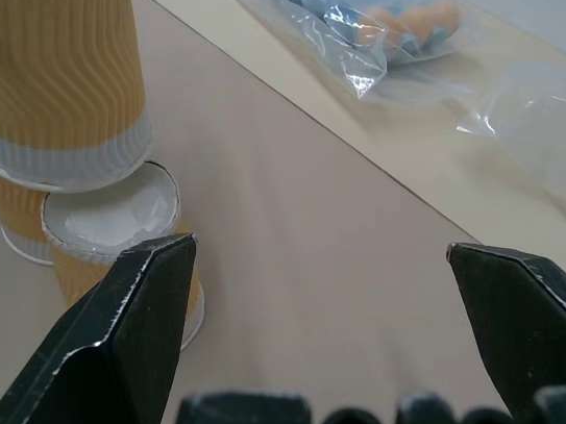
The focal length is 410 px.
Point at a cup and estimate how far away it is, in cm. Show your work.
Pixel: (90, 227)
Opposite edges: (51, 252), (180, 210)
Span in the image = √((180 − 51)² + (252 − 210)²) = 136 px
True span ≈ 5.0 cm
Distance from the camera = focal length × true span / span in the image = 410 × 5.0 / 136 = 15.1 cm
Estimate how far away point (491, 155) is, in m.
0.36
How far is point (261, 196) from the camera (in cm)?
29.0
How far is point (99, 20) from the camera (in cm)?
12.4
